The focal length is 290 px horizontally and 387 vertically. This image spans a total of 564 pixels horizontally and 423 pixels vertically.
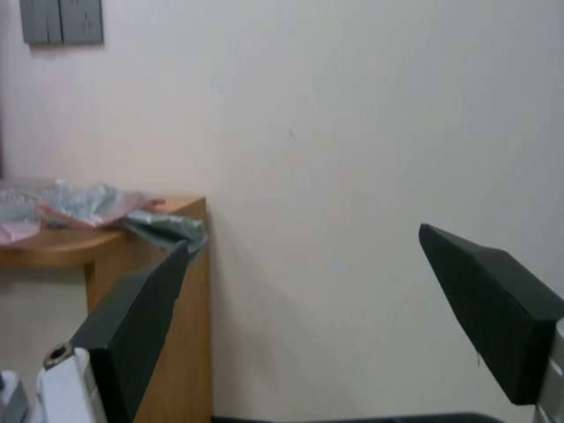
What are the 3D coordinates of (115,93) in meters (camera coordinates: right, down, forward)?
(-0.359, -0.190, 0.607)

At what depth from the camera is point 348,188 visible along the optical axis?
58.0 cm

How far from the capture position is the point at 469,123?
54.1 centimetres

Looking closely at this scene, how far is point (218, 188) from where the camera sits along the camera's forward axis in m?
0.61

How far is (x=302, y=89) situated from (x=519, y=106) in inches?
15.94

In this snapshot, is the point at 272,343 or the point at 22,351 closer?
the point at 22,351

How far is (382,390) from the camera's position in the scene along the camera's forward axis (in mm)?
621

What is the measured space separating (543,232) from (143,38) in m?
0.85

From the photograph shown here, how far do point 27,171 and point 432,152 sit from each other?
2.878ft

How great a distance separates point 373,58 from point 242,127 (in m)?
0.28

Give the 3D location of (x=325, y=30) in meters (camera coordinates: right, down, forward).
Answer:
(0.081, -0.262, 0.550)

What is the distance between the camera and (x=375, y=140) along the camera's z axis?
1.848 ft

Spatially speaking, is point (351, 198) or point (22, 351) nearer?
point (22, 351)

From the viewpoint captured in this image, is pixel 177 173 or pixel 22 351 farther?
pixel 177 173

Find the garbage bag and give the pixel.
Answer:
[100, 206]

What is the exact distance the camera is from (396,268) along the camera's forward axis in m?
0.59

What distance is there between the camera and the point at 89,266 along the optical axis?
29.4cm

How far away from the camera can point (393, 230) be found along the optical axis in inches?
22.81
